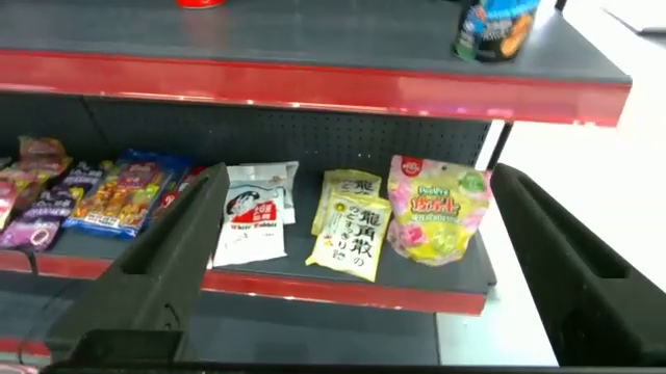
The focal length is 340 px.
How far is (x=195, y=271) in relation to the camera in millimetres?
96

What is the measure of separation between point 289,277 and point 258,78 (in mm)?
414

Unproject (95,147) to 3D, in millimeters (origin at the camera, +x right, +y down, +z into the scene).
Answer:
(-606, -104, 867)

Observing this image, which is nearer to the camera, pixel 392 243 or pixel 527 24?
pixel 527 24

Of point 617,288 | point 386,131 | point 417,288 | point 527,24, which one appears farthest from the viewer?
point 386,131

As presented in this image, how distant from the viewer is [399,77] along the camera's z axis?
324 mm

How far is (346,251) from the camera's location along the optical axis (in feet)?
2.164

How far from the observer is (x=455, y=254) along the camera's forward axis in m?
0.654

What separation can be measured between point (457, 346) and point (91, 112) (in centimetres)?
119.3

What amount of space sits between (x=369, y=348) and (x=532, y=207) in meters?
1.004

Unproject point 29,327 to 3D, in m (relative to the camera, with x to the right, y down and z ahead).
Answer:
(-0.893, 0.412, 1.007)

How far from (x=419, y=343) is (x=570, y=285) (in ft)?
3.438

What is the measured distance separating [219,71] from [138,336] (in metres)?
0.316

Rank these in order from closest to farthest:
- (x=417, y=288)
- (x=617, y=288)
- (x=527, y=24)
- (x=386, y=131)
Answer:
(x=617, y=288), (x=527, y=24), (x=417, y=288), (x=386, y=131)

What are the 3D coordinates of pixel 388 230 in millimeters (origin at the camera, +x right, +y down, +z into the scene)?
(114, 88, 708)

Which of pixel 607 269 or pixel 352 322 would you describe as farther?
pixel 352 322

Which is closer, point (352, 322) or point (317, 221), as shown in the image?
point (317, 221)

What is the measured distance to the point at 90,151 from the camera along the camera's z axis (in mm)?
880

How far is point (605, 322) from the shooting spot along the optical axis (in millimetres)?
69

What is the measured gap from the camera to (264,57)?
0.331 meters

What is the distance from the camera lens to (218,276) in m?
0.653

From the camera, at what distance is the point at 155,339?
6.2 cm

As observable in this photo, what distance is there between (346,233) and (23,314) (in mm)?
1061
